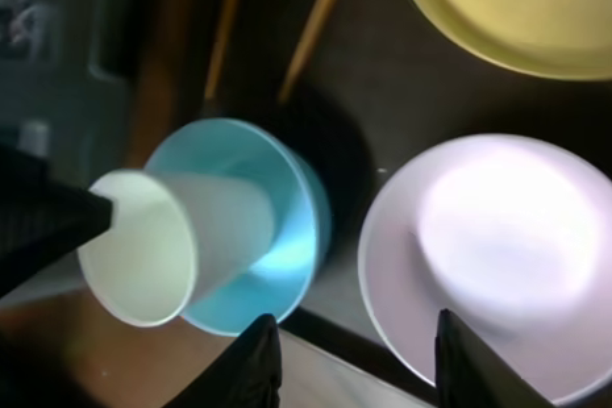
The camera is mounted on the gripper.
Someone wants to drag the round pale-yellow plate at column 561, row 17 to the light-blue bowl at column 219, row 146. Do they drag it right or left in the picture?
Left
Measured from the camera's view, what's the offset of the round pale-yellow plate at column 561, row 17 from the white cup at column 190, row 233 in left/right, up/down and forward/back? [metres]
Right: 0.171 m, up: 0.102 m, forward: 0.015 m
To be placed on the round pale-yellow plate at column 561, row 17, does the light-blue bowl at column 219, row 146 have to go down or up in the frame?
Up
With a forward move of 0.09 m, do the fingertips end up beyond where they'd be level with the light-blue bowl at column 219, row 146? Reply YES or NO.
NO
